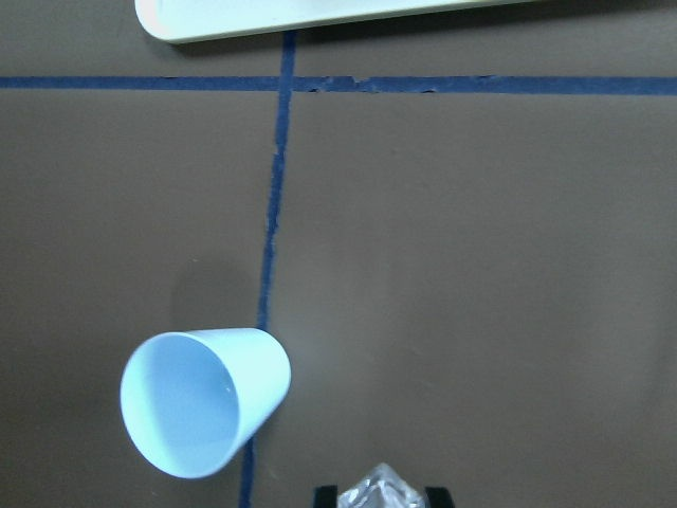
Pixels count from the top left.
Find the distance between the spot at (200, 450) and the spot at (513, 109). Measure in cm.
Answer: 26.3 centimeters
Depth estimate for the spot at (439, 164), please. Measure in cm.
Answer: 29.7 centimeters
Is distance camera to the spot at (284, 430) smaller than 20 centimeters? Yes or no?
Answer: no
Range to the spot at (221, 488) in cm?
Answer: 34.6 centimeters
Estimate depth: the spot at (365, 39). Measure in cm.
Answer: 31.2 centimeters
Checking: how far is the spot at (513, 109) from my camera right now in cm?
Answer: 28.4 centimeters
